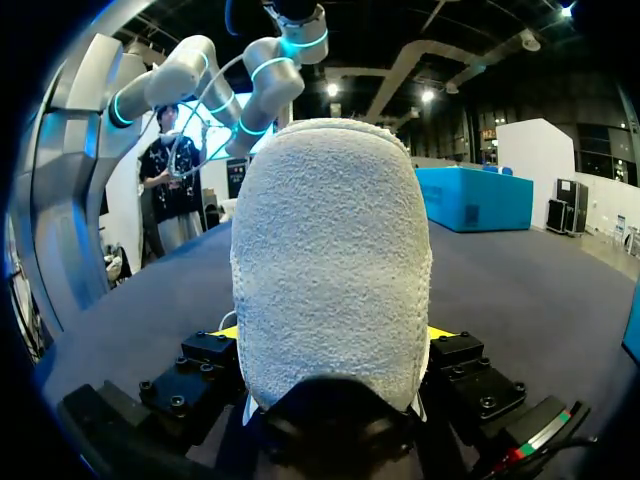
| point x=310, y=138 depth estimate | 6.1 cm |
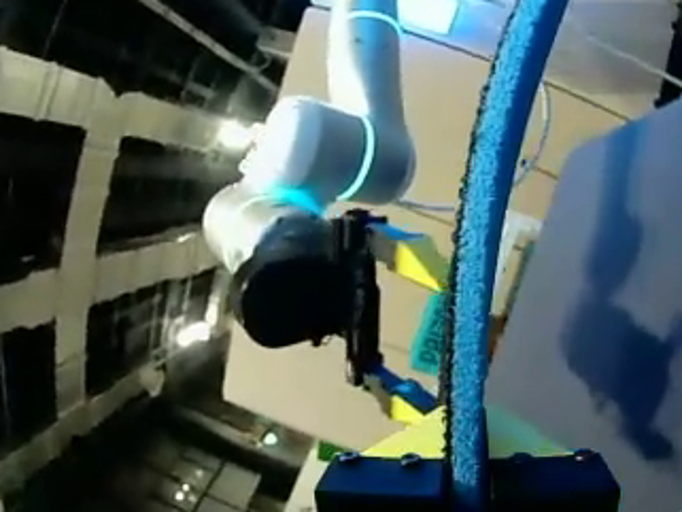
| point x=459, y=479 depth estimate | 7.8 cm |
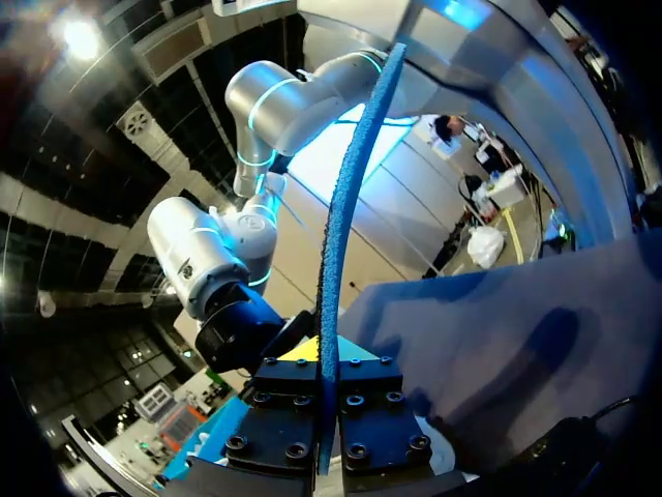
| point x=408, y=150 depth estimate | 229.2 cm |
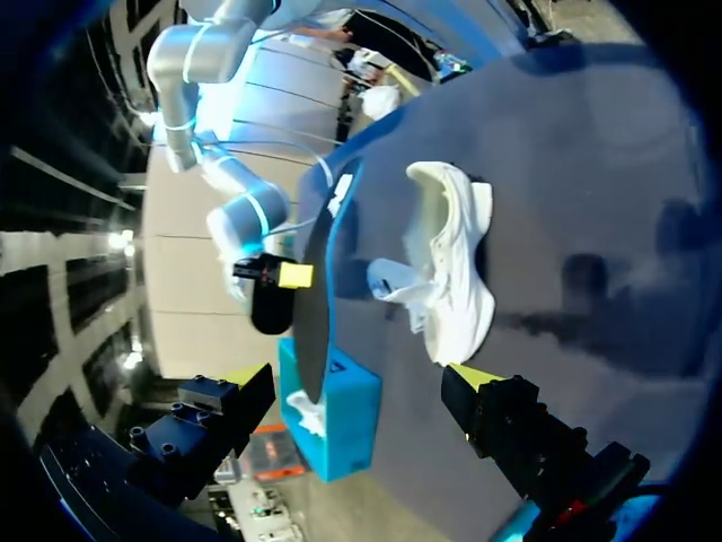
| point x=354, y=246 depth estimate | 61.0 cm |
